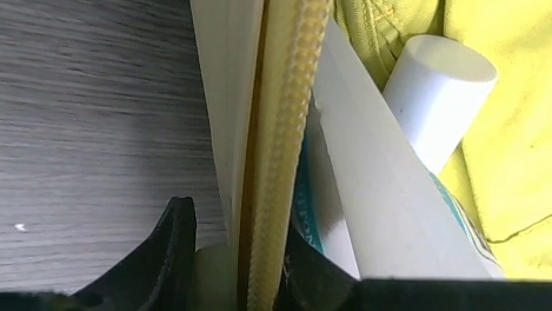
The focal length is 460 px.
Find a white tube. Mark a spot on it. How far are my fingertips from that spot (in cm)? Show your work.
Where the fingertips would meet: pixel (232, 210), depth ≈ 14.9 cm
White tube: pixel (441, 93), depth ≈ 17.1 cm
Ahead = object depth − fingertip depth = 17.1 − 14.9 = 2.2 cm
Right of the fingertips ≈ 7.7 cm
Down from the fingertips ≈ -4.0 cm
Distance = √(ahead² + right² + down²) = √(2.2² + 7.7² + (-4.0)²) = 9.0 cm
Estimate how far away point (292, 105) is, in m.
0.067
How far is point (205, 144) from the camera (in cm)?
19.4
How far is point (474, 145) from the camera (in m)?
0.236
